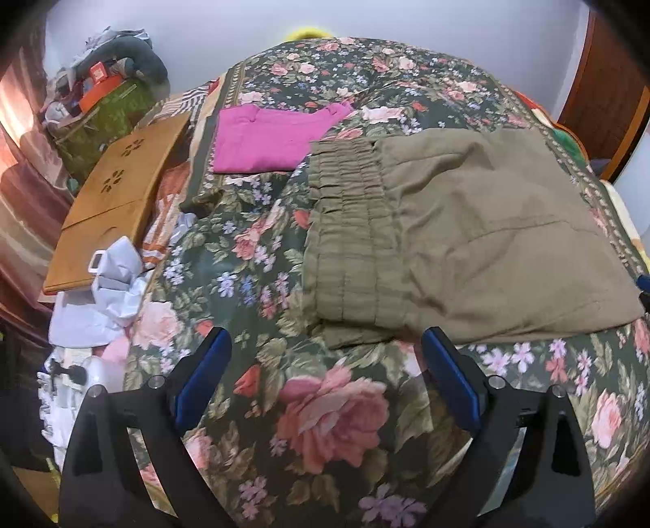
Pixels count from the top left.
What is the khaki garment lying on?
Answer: The floral bedspread
What is the distance between the camera and the gathered elastic waistband at 345,228 (centimetres)? A rough figure will do. Leave out the unit.
Answer: 14
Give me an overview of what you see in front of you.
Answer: You are looking at a bed covered with a dark green floral spread, with a folded bright pink garment and a larger khaki garment laid on it. To the left are a tan wooden board-like piece, some white items and a pile of mixed things near a curtain. Your two black gripper fingers with blue pads reach in from the bottom.
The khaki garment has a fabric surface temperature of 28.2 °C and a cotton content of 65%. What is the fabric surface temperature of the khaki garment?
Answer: 28.2 °C
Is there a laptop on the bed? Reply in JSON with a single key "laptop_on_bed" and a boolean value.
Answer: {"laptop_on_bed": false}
